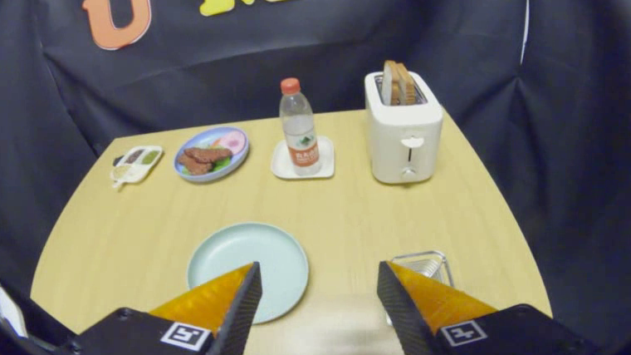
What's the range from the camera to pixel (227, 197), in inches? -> 21.7 in
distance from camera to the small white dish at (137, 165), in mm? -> 641 mm
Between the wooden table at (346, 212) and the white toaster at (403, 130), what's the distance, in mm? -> 197 mm
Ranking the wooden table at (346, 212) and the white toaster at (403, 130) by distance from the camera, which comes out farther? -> the wooden table
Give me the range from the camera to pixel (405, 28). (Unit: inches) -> 25.3 in
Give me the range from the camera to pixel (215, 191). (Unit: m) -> 0.568 m
